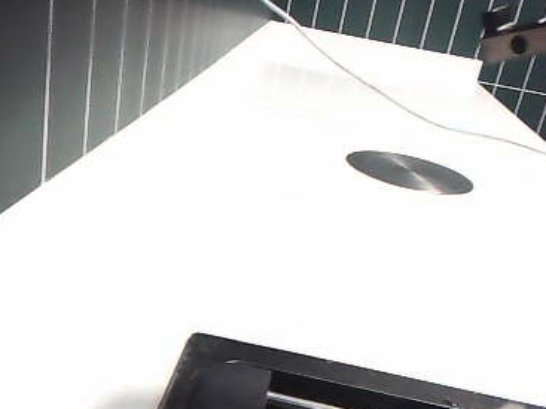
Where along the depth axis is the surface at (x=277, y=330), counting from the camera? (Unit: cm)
44.8 centimeters

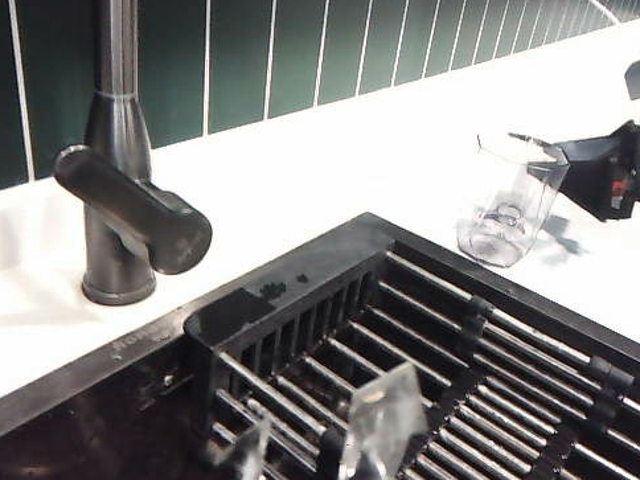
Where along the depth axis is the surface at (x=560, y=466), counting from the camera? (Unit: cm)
42.8 centimeters

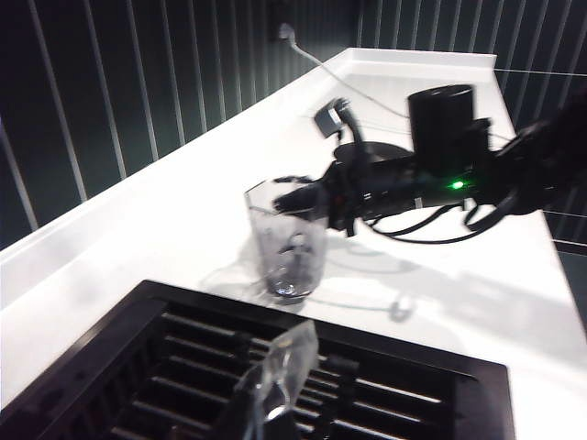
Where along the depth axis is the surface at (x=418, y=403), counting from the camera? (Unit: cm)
39.2 centimeters

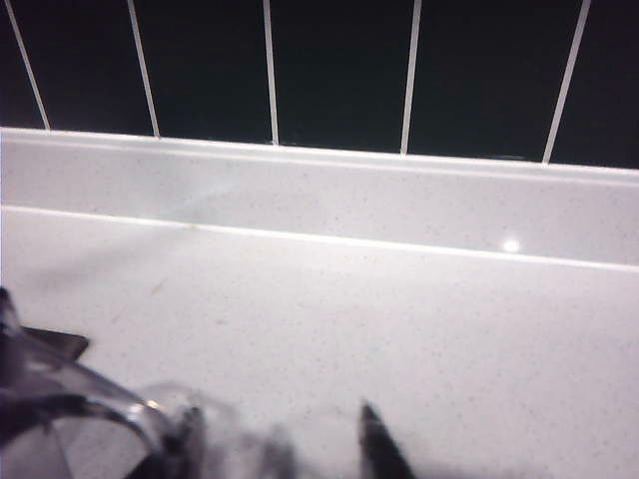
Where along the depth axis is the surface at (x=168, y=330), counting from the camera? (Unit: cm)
22.1 centimeters

